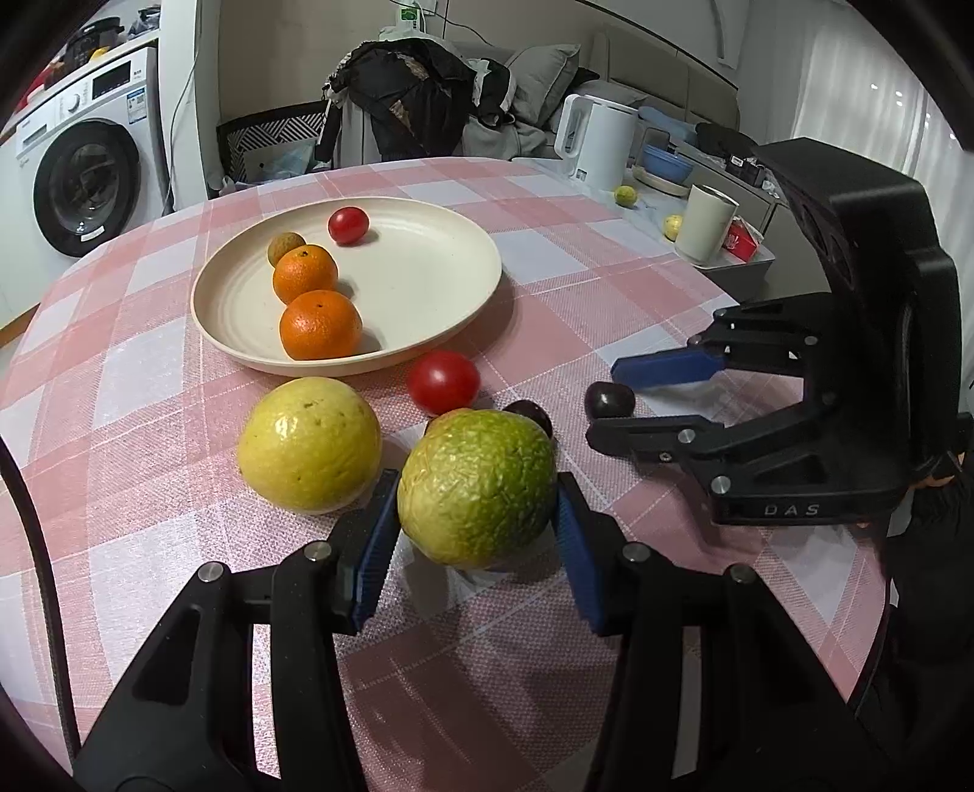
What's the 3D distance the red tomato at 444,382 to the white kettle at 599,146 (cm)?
The real-world distance between the red tomato at 444,382 and the white kettle at 599,146 is approximately 80.2 cm.
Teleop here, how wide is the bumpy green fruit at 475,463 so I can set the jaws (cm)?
The bumpy green fruit at 475,463 measures 4.6 cm across.
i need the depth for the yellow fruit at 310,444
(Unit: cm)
The estimated depth of the yellow fruit at 310,444 from the camera is 10.4 cm.
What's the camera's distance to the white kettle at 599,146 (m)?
Relative to the camera, the white kettle at 599,146 sits at a depth of 0.682 m.
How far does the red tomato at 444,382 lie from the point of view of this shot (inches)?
In camera coordinates, the red tomato at 444,382 has a depth of 5.7 in.
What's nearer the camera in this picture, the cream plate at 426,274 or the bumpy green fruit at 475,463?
Comparing the cream plate at 426,274 and the bumpy green fruit at 475,463, the smaller distance from the camera belongs to the bumpy green fruit.
